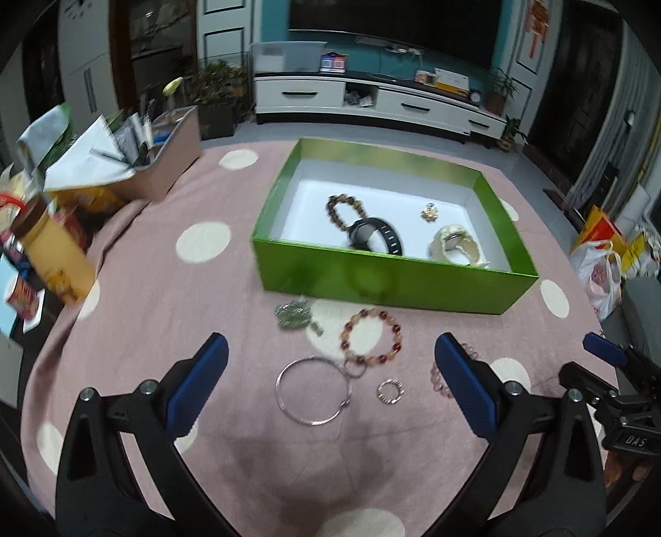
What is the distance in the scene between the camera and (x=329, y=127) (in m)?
1.614

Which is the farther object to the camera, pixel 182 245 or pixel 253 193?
pixel 253 193

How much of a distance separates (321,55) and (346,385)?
1.791m

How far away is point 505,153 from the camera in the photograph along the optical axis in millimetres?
1891

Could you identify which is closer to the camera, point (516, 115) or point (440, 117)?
point (440, 117)

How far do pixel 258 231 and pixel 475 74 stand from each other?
95.77 inches

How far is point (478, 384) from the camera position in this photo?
69mm

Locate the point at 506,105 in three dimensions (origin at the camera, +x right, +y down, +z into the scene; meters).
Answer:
(1.689, -1.504, 1.640)

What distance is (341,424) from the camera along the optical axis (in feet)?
0.567

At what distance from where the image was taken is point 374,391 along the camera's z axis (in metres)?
0.192

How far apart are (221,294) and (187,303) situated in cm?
3.8

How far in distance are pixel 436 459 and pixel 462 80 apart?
2.431 metres

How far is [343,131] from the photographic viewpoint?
62.25 inches

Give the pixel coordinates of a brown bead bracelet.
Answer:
[346, 207]

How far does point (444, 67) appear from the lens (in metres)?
1.476

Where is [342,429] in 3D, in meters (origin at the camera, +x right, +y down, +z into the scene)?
(0.010, 0.133, 0.170)

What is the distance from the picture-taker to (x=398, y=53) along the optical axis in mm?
1421

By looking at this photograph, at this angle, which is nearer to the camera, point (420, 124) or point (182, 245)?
point (182, 245)
